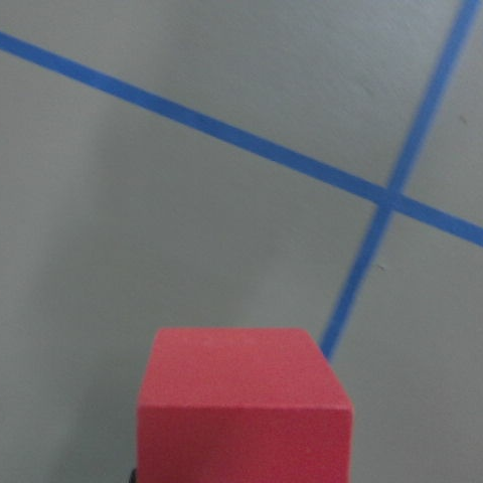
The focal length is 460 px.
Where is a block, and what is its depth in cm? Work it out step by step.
Pixel: (242, 405)
Opposite edges: (138, 405), (351, 405)
Apparent size = 351 − 138 = 213 px
True size ≈ 4.9 cm
Depth = focal length × true size / apparent size = 460 × 4.9 / 213 = 10.6 cm
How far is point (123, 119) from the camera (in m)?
0.285
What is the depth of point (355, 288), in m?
0.282
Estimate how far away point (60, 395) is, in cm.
30.3
